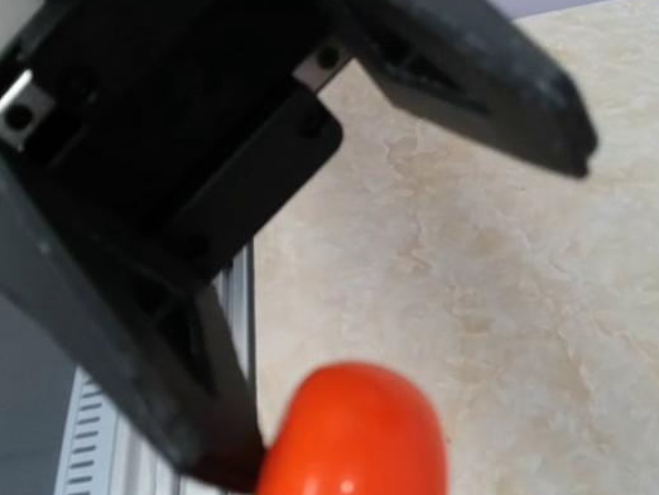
The spot at x=326, y=284: how much farther than the spot at x=394, y=9? Roughly is fine.
=> About 36 cm.
Is it the case that the spot at x=620, y=393 lies farther from the camera than the spot at x=463, y=71? Reply YES or NO.
=> YES.
Between the spot at x=87, y=274 and the spot at x=471, y=272, which is nearer the lens?
=> The spot at x=87, y=274.
Depth to the spot at x=285, y=352, please. Roughly is fine.
=> About 41 cm.
How far do you reckon the spot at x=285, y=352 is from the spot at x=471, y=272? Roughly is fine.
=> About 13 cm.
What's the straight distance from the spot at x=326, y=284 over to the spot at x=463, y=71? Roughly is fine.
=> About 37 cm.
